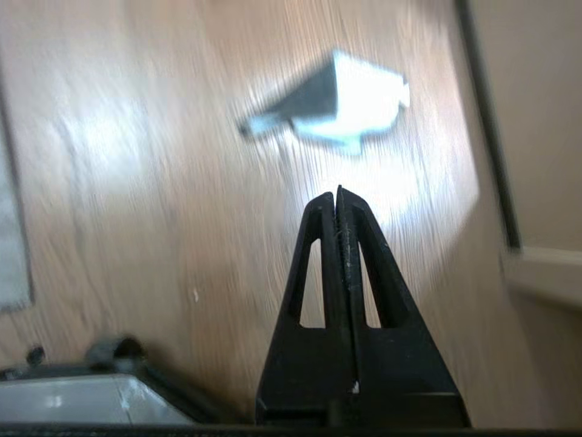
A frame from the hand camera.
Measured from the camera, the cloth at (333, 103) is 74 centimeters away.
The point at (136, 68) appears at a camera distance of 75 centimeters.
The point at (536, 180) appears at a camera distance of 60 centimeters.
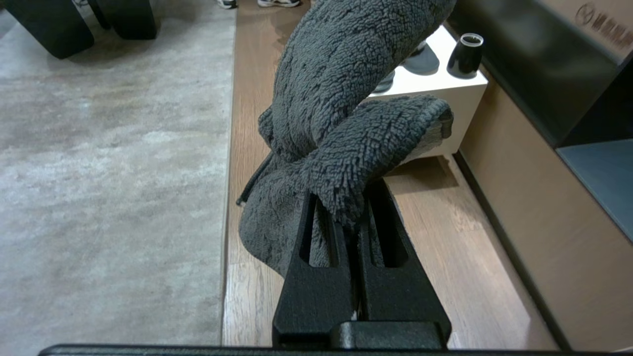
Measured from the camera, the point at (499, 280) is 95 centimeters away.
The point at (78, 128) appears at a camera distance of 141 centimeters.
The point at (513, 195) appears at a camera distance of 94 centimeters.
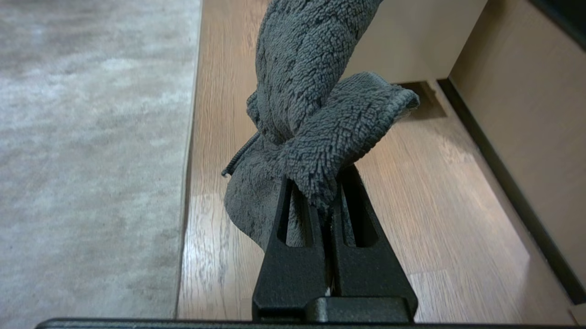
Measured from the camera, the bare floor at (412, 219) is 79 centimeters away.
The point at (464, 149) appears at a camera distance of 93 centimeters.
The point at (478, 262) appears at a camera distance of 72 centimeters.
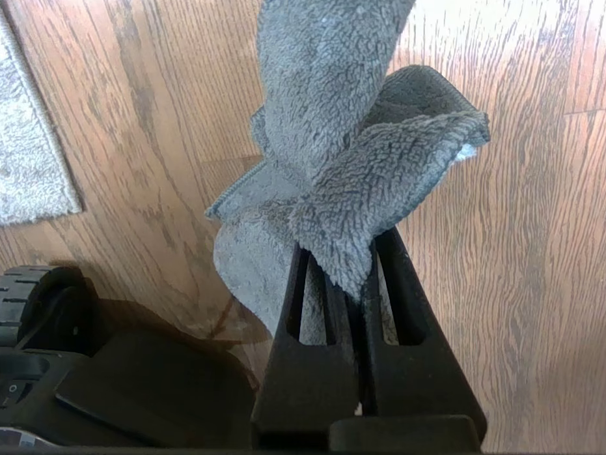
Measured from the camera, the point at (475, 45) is 40 centimeters away.
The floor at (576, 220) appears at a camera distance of 47 centimeters.
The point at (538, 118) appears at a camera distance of 42 centimeters.
